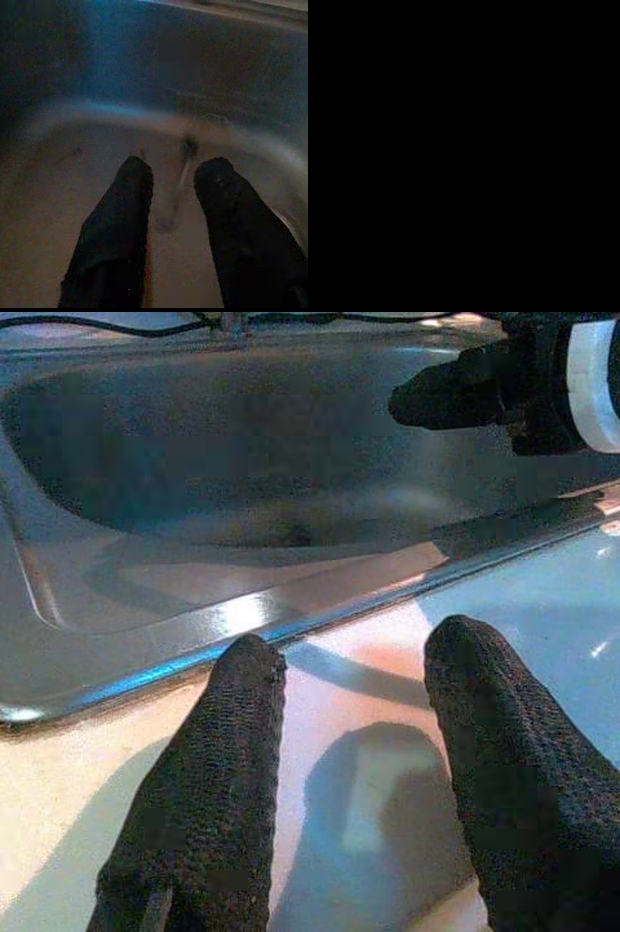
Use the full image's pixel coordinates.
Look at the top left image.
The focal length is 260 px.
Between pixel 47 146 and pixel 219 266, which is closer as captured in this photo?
pixel 219 266

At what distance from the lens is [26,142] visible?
0.317 m

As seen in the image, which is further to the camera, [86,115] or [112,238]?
[86,115]

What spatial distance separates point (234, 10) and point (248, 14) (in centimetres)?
1.6

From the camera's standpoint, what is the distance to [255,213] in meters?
0.066

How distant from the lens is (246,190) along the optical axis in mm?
75

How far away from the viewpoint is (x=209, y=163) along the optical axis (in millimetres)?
94

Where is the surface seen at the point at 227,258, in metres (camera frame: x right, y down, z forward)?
(0.020, 0.028, 0.068)

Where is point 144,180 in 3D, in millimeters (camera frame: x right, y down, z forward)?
(-3, 9, 86)

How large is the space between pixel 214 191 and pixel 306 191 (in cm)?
30.5

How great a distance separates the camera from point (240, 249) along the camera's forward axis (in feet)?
0.210

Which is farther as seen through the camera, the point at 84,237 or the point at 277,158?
the point at 277,158

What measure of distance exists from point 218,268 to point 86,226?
3.8 cm

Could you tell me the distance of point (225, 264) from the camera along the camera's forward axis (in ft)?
0.225

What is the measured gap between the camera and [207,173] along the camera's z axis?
8.9 centimetres

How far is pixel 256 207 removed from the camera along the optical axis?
68 mm

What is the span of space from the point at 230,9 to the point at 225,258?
29.5 cm
